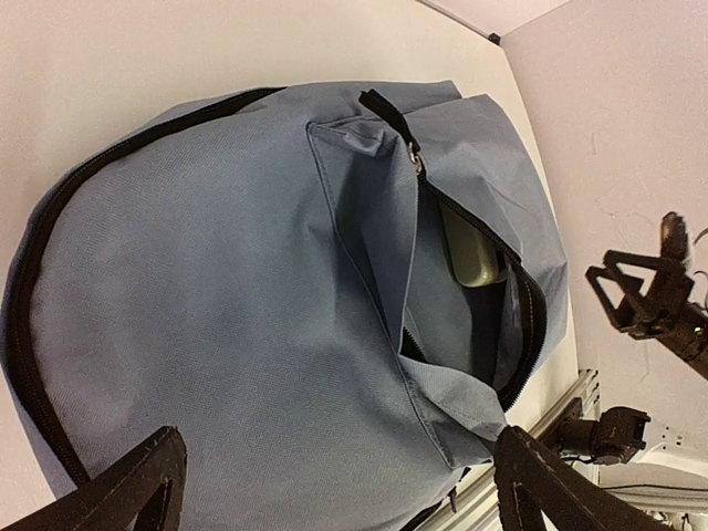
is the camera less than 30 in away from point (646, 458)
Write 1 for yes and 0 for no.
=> 1
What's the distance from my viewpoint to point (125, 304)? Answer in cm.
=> 14.7 cm
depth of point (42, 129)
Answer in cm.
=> 19.9 cm
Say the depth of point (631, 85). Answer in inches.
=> 20.0 in
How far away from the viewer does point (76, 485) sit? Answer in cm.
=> 11.2 cm
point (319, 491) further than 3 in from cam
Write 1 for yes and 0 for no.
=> 1
